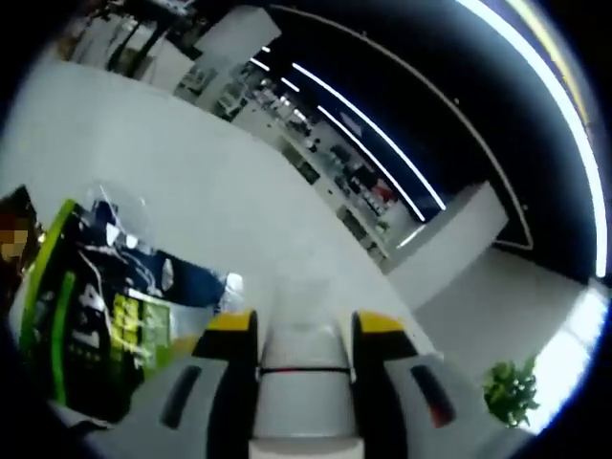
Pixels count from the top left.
Prompt: Which has the lower depth value, the spot at (314, 273) or the white cylindrical bottle located at (302, 373)?
Response: the white cylindrical bottle located at (302, 373)

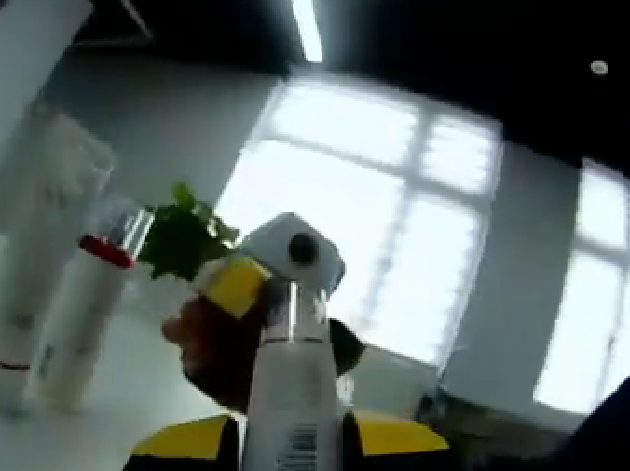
Prompt: Which has the lower depth value, the tall white tube located at (38, 269) or the white spray bottle located at (287, 408)?
Response: the white spray bottle

